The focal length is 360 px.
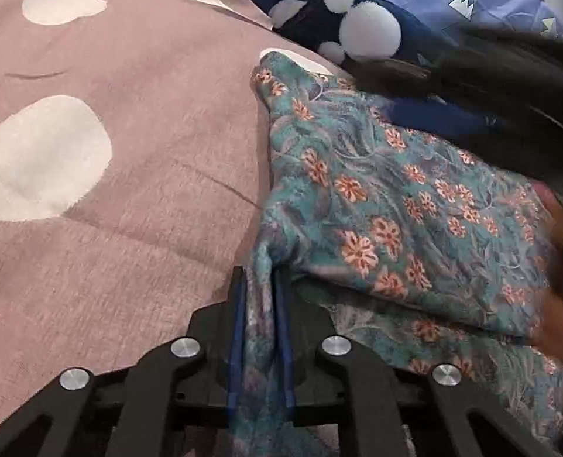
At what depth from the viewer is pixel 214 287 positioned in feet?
0.411

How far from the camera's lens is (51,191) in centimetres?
11.3

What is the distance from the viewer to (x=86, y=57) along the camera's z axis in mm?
168

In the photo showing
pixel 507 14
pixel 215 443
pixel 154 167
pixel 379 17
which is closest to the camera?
pixel 215 443

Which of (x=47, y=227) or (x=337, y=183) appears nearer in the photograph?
(x=47, y=227)

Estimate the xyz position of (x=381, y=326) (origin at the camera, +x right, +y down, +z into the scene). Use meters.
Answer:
(0.042, 0.042, 0.143)

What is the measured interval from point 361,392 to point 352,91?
23.0 centimetres

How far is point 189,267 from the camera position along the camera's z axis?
12.5 cm

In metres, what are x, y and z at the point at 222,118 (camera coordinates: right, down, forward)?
(-0.030, -0.057, 0.179)

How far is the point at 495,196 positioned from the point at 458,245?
0.387 feet

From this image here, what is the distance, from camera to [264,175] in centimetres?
16.8

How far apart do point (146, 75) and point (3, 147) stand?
0.092 m

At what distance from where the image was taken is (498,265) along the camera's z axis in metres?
0.227

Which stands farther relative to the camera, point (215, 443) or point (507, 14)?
point (507, 14)

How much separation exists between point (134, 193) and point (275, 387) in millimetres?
88

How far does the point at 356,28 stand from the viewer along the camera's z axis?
305 mm

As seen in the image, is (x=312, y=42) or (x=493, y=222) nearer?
(x=493, y=222)

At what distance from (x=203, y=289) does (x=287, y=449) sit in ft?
0.204

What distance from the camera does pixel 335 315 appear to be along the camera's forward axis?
0.445ft

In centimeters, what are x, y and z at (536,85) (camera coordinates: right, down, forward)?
(8.0, -4.1, 8.3)

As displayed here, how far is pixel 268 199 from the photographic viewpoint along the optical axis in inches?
5.87

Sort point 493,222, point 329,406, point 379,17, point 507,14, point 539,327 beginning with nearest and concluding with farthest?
point 329,406
point 539,327
point 493,222
point 379,17
point 507,14

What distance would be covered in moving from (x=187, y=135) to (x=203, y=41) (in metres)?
0.110
